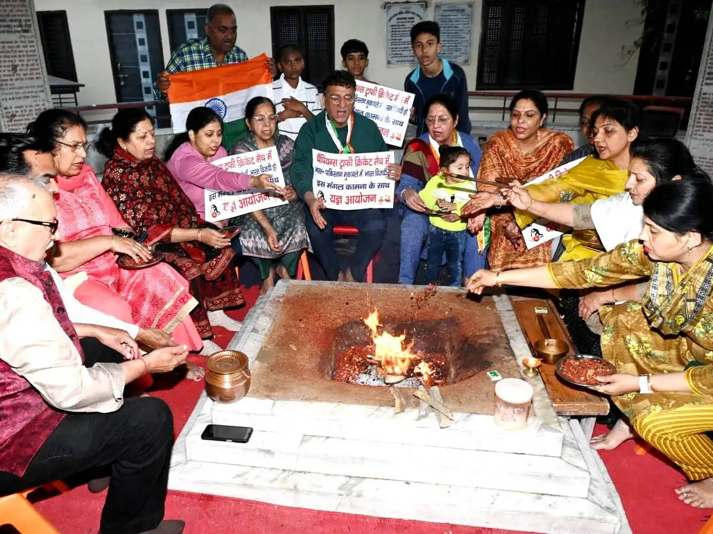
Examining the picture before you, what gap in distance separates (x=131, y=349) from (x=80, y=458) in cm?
74

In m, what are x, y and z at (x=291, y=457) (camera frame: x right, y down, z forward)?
(-0.35, 1.04, 2.95)

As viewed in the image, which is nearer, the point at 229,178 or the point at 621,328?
the point at 621,328

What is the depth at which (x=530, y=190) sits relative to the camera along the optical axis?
426 centimetres

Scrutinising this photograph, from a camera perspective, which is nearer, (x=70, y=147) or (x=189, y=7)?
(x=70, y=147)

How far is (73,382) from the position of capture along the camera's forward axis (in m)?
2.19

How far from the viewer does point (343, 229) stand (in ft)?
17.1

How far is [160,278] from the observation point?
401cm

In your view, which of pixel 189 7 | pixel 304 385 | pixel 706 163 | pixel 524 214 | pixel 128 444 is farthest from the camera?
pixel 189 7

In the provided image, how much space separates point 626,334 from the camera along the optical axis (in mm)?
3297

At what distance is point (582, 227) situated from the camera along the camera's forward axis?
3.90m

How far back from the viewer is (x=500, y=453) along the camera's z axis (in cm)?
279

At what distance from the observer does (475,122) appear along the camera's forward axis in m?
10.4

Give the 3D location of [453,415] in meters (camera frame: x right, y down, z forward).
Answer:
(0.51, 0.78, 2.82)

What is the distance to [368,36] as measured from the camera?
9.92m

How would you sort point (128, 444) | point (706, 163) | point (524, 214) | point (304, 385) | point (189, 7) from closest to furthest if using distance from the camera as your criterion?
point (128, 444), point (304, 385), point (524, 214), point (706, 163), point (189, 7)

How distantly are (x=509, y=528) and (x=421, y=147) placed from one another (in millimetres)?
3306

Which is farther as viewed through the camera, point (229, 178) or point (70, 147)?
point (229, 178)

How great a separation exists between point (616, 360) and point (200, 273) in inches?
127

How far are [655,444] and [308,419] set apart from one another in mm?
1827

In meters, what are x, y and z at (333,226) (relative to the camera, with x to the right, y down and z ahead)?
(-0.23, -0.39, 5.27)

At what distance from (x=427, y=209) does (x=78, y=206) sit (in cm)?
277

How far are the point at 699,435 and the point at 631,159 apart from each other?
1.66m
